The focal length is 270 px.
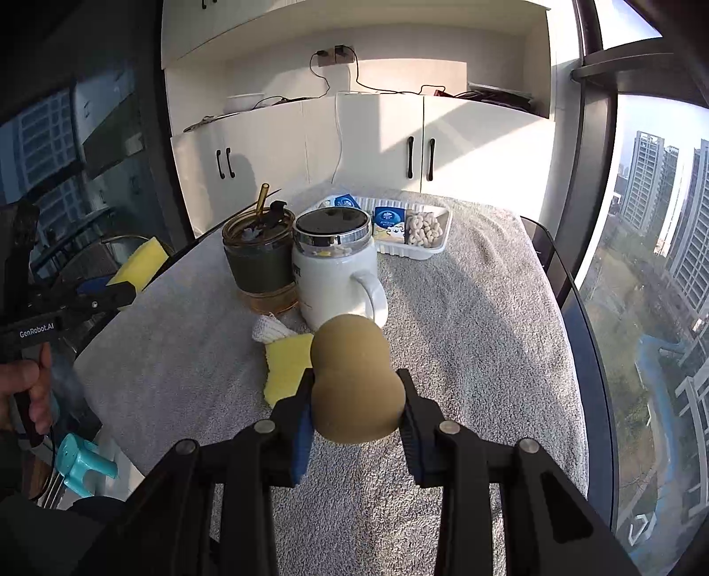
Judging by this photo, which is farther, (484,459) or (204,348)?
(204,348)

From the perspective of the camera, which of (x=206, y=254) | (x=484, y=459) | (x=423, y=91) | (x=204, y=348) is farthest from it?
(x=423, y=91)

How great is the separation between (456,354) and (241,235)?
10.48 inches

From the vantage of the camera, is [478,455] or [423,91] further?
[423,91]

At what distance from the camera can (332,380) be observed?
0.308 feet

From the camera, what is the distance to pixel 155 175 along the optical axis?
0.949 m

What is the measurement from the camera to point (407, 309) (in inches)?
12.95

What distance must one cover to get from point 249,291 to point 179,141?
119.4 centimetres

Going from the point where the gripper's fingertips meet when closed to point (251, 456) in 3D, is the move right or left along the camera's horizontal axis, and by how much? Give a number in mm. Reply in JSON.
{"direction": "left", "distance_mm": 30}

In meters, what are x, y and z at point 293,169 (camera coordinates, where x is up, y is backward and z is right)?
(0.488, -0.856, -0.221)

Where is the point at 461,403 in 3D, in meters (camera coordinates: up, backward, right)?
(-0.088, -0.225, 0.097)

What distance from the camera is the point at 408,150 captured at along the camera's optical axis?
2.269 feet

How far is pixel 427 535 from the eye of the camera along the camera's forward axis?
14.2cm

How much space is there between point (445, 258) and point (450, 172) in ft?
1.441

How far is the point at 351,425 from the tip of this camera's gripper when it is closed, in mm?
41

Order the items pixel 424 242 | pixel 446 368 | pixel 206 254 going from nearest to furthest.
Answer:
pixel 446 368 → pixel 424 242 → pixel 206 254

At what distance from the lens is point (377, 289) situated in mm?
237

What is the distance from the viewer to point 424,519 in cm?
15.3

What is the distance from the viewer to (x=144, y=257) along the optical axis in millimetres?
177

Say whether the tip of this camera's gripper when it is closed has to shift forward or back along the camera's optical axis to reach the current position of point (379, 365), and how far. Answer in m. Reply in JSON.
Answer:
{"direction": "back", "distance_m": 0.031}

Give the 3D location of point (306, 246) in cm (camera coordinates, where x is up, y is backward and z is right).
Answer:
(5.6, -24.1, -4.5)

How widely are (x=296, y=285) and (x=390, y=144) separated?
647 mm

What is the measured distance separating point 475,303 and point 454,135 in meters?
0.569

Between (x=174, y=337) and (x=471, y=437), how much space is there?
1.175 feet

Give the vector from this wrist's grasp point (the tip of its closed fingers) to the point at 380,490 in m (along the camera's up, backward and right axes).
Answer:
(-0.104, -0.045, 0.018)

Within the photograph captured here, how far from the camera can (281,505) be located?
0.164 metres
